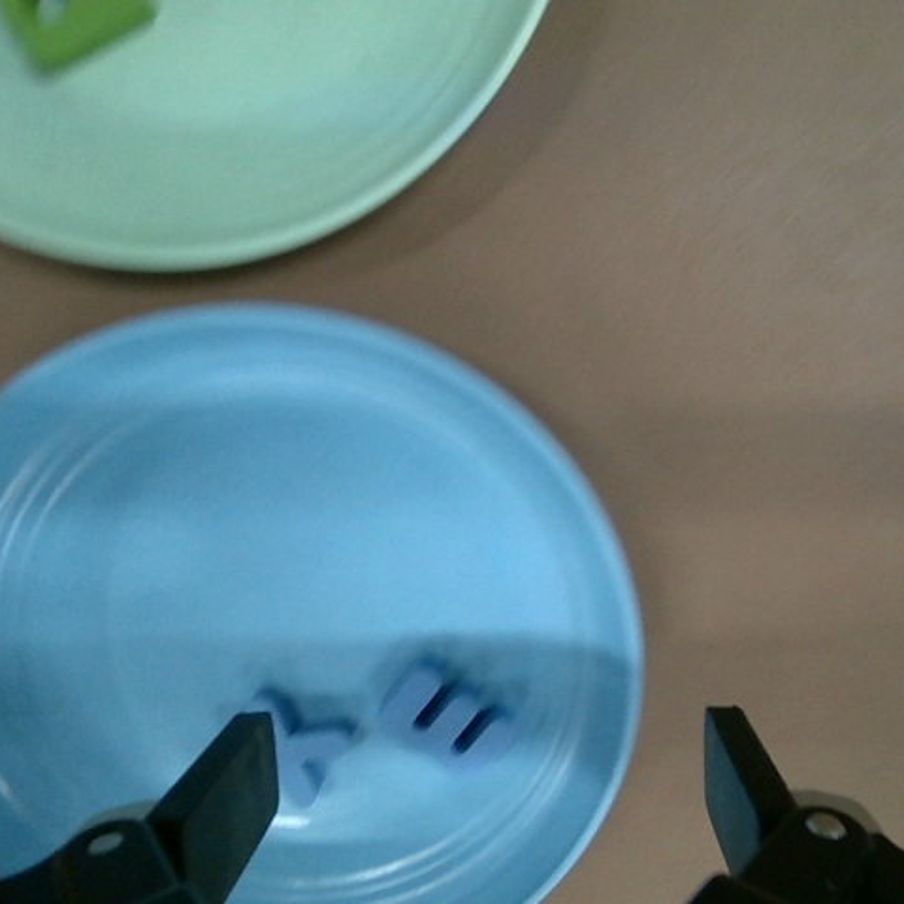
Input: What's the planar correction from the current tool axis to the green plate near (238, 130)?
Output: 6.8 centimetres left and 14.1 centimetres up should do it.
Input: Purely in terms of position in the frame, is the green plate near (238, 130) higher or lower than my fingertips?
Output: In the frame, the green plate near (238, 130) appears higher than the fingertips.
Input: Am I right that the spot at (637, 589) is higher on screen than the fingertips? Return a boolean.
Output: True.
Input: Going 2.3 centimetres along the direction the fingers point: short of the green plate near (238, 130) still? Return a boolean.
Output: True
